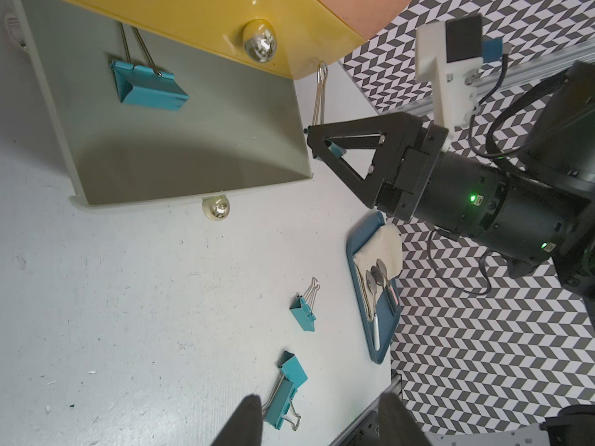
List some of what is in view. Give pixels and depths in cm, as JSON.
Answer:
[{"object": "cream cloth", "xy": [380, 245], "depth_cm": 68.7}]

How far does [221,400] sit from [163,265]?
156 millimetres

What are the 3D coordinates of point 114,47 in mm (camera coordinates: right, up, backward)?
(-115, 103, -189)

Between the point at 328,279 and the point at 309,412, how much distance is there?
209mm

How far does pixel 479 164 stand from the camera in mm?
212

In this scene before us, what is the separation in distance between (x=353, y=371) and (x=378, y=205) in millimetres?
455

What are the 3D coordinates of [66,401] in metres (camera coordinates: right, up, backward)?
(-0.167, -0.121, -0.200)

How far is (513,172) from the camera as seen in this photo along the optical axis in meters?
0.21

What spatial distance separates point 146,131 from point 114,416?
0.21 metres

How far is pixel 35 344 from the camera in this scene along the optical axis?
19.2cm

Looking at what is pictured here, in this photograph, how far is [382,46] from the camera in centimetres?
64.1

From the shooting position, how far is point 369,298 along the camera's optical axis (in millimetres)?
627

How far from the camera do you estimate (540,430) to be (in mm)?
322

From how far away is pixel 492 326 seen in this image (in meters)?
0.69

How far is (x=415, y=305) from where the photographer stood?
2.633 feet

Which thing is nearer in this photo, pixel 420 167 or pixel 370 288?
pixel 420 167

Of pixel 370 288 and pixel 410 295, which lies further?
pixel 410 295

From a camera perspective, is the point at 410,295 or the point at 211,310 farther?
the point at 410,295
